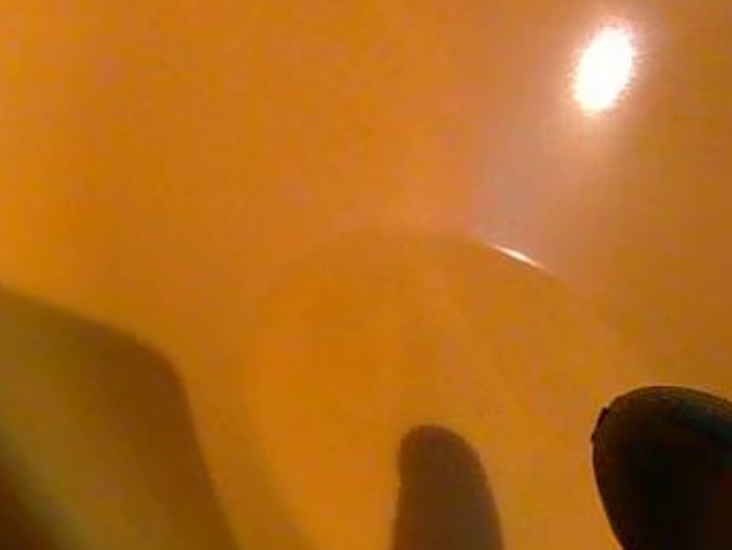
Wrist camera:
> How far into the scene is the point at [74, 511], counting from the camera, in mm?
60
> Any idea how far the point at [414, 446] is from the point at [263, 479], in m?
0.025
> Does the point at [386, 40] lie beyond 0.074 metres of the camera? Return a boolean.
true
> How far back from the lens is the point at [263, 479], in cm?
10.8
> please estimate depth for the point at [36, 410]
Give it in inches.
2.6
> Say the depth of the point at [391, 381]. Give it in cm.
13.1
